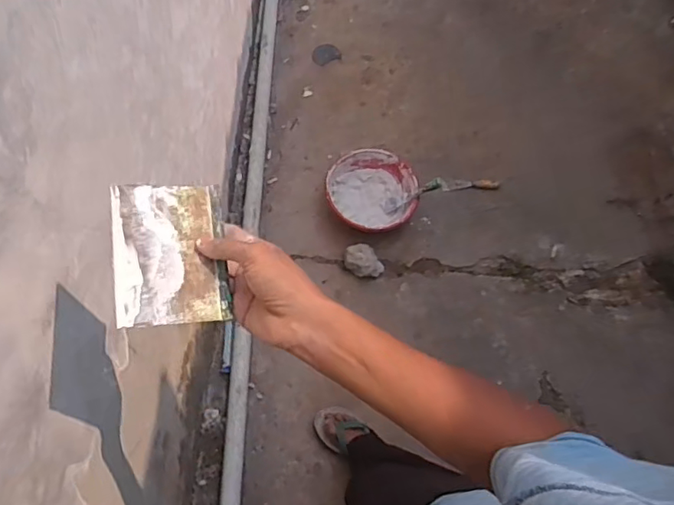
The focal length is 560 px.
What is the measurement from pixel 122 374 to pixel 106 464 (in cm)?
11.8

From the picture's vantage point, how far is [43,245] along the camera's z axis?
53.5cm

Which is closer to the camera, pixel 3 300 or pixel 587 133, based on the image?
pixel 3 300

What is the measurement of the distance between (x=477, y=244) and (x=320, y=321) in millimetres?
1368

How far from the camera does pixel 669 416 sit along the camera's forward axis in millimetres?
1504

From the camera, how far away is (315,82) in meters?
1.81

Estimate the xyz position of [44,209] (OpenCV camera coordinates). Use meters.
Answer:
(-0.286, -0.042, 0.535)

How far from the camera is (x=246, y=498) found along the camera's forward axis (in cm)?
130.7

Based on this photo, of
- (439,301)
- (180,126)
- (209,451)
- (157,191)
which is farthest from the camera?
(439,301)

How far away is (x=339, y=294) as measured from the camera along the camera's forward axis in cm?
156.4

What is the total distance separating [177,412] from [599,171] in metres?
1.37

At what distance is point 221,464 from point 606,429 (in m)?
0.99

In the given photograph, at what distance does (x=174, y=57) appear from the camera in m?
0.93

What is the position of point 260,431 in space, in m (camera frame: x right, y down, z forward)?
(-0.188, 0.435, 1.361)

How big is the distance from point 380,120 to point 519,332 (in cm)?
74.8

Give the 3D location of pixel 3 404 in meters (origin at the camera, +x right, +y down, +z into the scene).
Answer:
(-0.292, 0.133, 0.478)

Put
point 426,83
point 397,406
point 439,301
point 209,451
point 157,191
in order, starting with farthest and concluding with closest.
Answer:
1. point 426,83
2. point 439,301
3. point 209,451
4. point 157,191
5. point 397,406

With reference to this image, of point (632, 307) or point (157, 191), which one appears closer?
point (157, 191)

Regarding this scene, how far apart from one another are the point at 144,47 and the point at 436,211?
1.11 metres

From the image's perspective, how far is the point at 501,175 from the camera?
1.67m

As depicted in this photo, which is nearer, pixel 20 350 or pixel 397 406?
pixel 397 406

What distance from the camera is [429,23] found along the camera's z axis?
202.2 cm

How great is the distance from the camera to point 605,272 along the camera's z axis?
1.58 m
